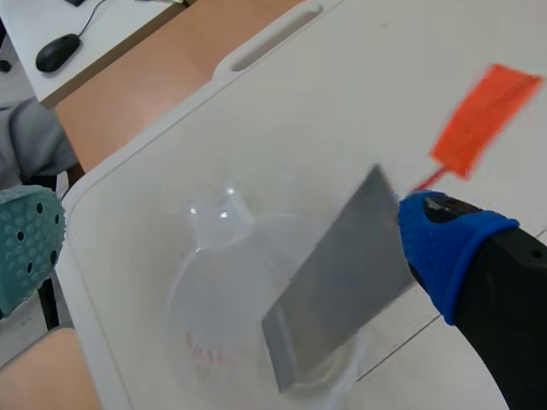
Q1. Say the depth of the spot at [522, 65].
[A] 21.4 in [B] 39.9 in [C] 11.5 in
A1. [C] 11.5 in

Q2. what is the distance from camera to the spot at [60, 61] minus the distance to the spot at [475, 109]
[A] 36.1 in [B] 21.1 in
A2. [B] 21.1 in

Q3. Give the 3D distance separating the spot at [508, 108] and the spot at [522, 65].
[A] 1.5 in [B] 6.7 in [C] 14.0 in [D] 3.2 in
A3. [A] 1.5 in

Q4. How far away does the spot at [289, 59] sit from the point where this was shot?
[A] 14.2 in [B] 24.1 in [C] 8.3 in [D] 4.9 in
A4. [A] 14.2 in

Q5. In this picture, how far from the camera is the spot at [311, 179]?
[A] 12.0 in [B] 5.9 in [C] 2.9 in
A5. [A] 12.0 in

